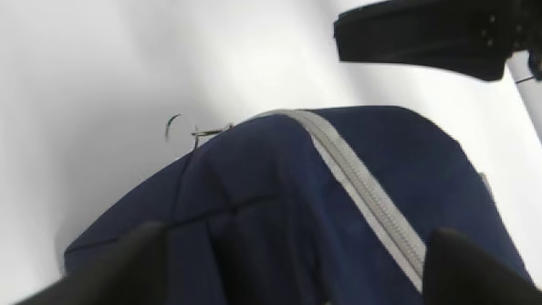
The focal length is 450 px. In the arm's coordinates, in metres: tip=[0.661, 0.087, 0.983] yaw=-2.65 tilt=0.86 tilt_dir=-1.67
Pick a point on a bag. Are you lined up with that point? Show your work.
Bag: pixel (303, 215)
Spot straight below the gripper: (113, 291)
Error right in the image: about 0.019 m
Error up in the image: about 0.024 m
Image right, in the arm's axes = (cos(yaw), sin(yaw)) = (cos(-2.65), sin(-2.65)) = (-0.882, -0.472)
Image up, in the arm's axes = (-sin(yaw), cos(yaw)) = (0.472, -0.882)
Move = error right * image right + error up * image up = 0.019 * (-0.882, -0.472) + 0.024 * (0.472, -0.882) = (-0.005, -0.030) m
New position = tip + move = (0.661, 0.087) + (-0.005, -0.030) = (0.656, 0.057) m
Distance to move = sqrt((-0.005)^2 + (-0.030)^2) = 0.030 m
Lined up (within 0.02 m)? 0.030 >= 0.02, so no
